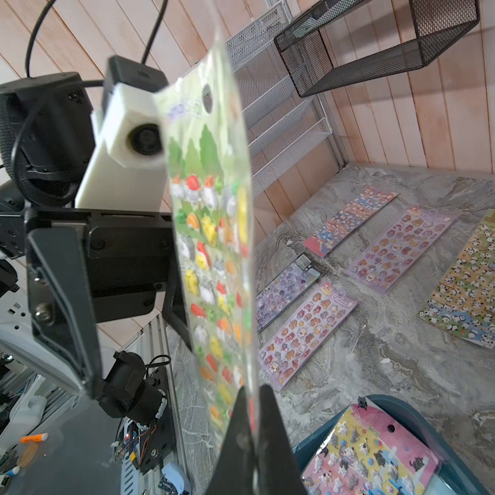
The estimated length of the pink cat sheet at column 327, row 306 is 192 mm.
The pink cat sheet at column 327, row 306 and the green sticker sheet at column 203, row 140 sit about 470 mm from each other.
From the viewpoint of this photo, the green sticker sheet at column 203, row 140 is 94 mm away.
